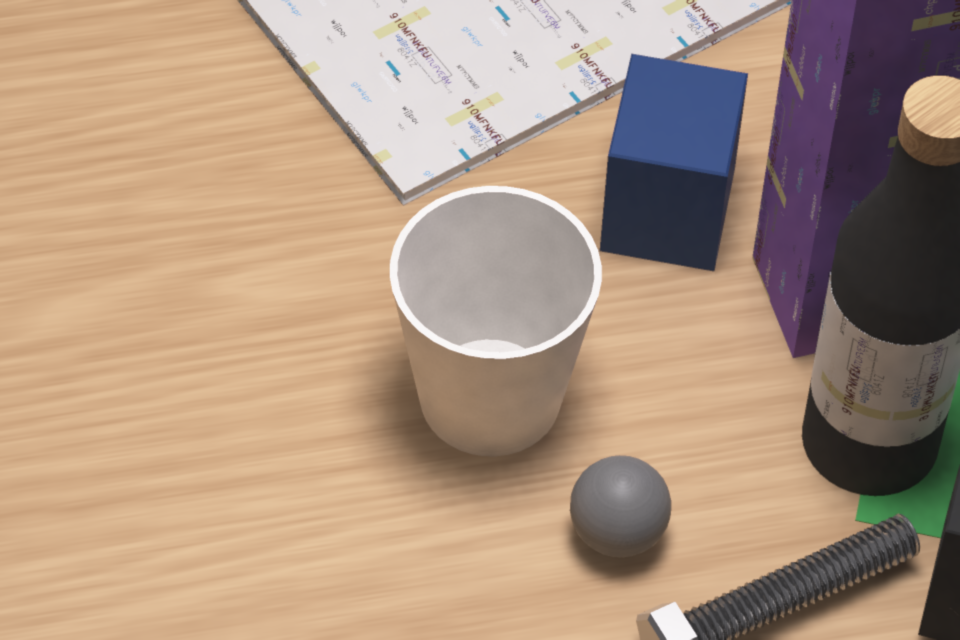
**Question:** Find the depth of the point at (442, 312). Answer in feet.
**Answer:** About 4.7 feet.

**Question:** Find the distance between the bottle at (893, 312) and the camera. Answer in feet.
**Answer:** 4.3 feet or so.

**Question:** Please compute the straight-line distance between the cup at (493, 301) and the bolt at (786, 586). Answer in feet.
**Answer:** I get 0.6 feet.

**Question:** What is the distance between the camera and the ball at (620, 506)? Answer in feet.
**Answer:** Approximately 4.5 feet.

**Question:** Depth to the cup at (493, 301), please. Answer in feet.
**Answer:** The depth is 4.7 feet.

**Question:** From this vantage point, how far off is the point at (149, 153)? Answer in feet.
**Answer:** Around 5.0 feet.

